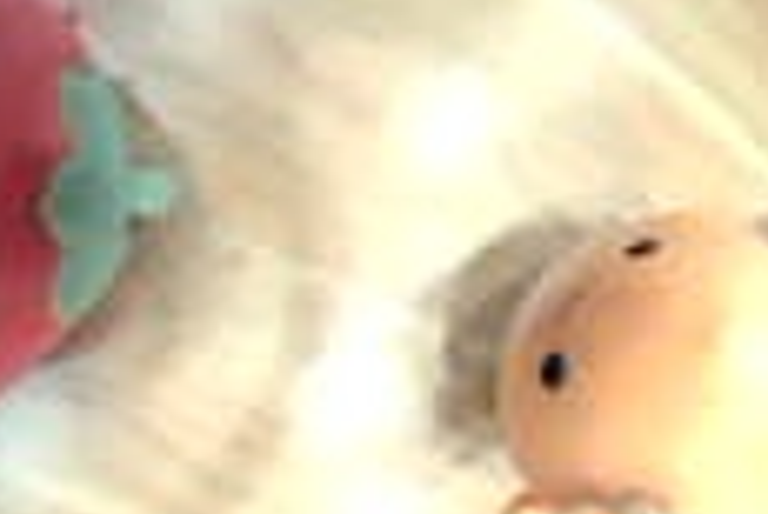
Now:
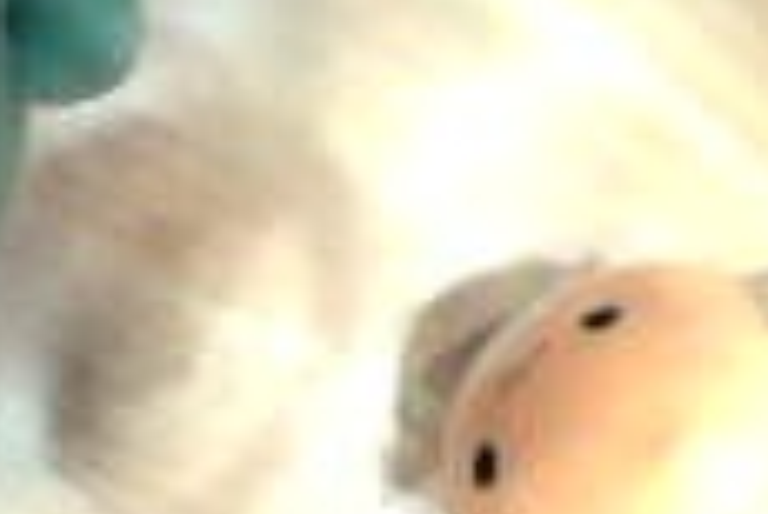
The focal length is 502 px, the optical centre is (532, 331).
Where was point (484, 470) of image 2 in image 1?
[551, 374]
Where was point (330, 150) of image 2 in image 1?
[384, 117]
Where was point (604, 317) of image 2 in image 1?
[644, 247]
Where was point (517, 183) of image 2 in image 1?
[548, 150]
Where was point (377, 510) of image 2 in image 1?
[426, 448]
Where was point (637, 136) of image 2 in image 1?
[651, 111]
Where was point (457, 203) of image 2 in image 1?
[497, 167]
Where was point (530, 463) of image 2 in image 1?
[594, 363]
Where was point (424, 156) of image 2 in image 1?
[467, 125]
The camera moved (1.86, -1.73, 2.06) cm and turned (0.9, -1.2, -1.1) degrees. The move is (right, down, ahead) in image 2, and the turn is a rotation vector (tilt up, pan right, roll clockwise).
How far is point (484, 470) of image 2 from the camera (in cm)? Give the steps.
Same point in image 1: (551, 374)
Lens distortion: small
Corrected for the turn = (551, 374) rotated by (-0.9, 1.2, 1.1) degrees = (561, 382)
Parallax in y = 382 − 470 = -88 px
Pixels from centre = 382 − 331 = 51 px
Depth = (focal length × move down − pixels from centre × move ahead) ÷ parallax = (502 × (-1.73) − 51 × 2.06) ÷ (-88) = (-868.46 − 105.06) ÷ (-88) = -973.52 ÷ (-88) = 11.1 cm
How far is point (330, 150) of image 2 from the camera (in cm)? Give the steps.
Same point in image 1: (384, 117)
Lens distortion: too large to triangulate
Depth ≈ 16.0 cm
